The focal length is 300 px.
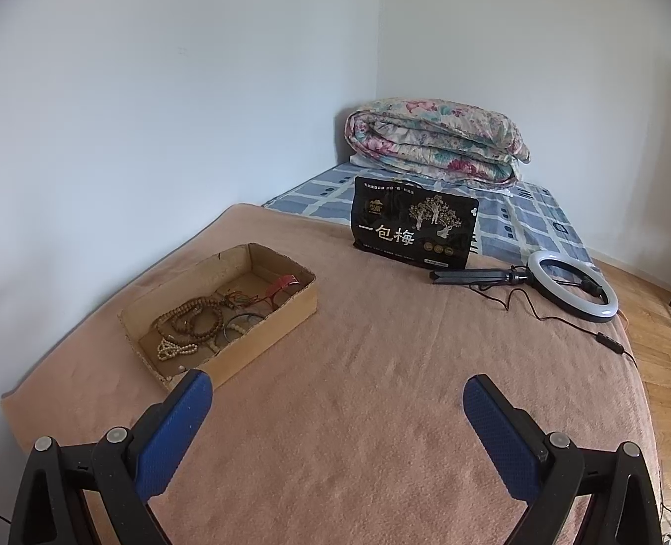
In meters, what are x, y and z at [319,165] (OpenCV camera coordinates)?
(-0.063, -0.423, 1.154)

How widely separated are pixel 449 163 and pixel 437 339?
91.0cm

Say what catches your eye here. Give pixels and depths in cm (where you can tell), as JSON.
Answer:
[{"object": "bead strings", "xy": [194, 318]}, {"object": "blanket", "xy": [382, 435], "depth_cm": 29.7}, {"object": "black snack bag", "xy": [414, 230], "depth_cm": 55.1}, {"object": "box", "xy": [259, 336], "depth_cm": 36.4}, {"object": "ring light", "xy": [572, 291]}, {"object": "folded floral quilt", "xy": [437, 141], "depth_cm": 107.3}]

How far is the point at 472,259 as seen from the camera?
59.9 centimetres

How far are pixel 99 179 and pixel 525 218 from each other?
1184 mm

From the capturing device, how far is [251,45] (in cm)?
61.3

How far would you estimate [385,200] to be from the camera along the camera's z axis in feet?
1.833

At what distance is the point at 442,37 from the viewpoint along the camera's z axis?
115.8 centimetres

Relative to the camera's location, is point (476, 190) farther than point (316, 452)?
Yes

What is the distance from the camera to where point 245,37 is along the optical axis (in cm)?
58.3

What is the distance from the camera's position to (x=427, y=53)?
1242 mm

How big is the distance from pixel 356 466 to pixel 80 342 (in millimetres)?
475

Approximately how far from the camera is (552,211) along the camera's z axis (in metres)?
1.001

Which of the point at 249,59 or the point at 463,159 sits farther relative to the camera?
the point at 463,159

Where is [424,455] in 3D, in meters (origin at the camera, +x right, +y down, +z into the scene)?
(0.096, 0.195, 0.273)

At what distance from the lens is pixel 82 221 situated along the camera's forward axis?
1.285 ft

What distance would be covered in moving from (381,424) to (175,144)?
0.635 meters

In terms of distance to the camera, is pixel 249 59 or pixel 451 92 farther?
pixel 451 92
